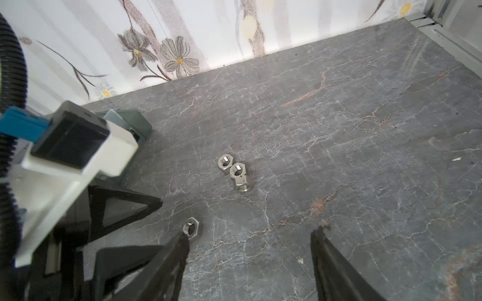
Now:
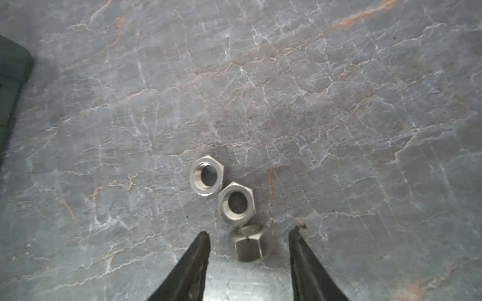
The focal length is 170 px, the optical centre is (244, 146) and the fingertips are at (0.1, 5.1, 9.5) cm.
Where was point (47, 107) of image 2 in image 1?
[154, 147]
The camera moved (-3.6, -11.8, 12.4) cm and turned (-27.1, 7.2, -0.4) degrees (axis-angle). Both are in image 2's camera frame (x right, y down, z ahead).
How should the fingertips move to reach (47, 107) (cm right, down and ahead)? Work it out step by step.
Match in image 1: (154, 147)
Lens distortion: small
Without the rotation = (154, 147) rotated by (27.1, -7.2, 0.4) degrees = (110, 55)
Parallax in x = 110 - 47 = 63 px
Pixels from centre = 110 - 244 = -134 px
Depth = (focal length * move right - pixels from centre * move ahead) / parallax = (170 * (-3.6) - (-134) * 12.4) / 63 = (-612 - (-1661.6)) / 63 = 1049.6 / 63 = 16.7 cm
Right of the camera ≈ -19.5 cm
Down from the camera ≈ -3.6 cm
From the fingertips = (right, down, depth) - fingertips = (-19.5, -3.6, 16.7) - (0.1, 5.1, 9.5) = (-19.6, -8.7, 7.2) cm
Would the fingertips close on that exact spot? no
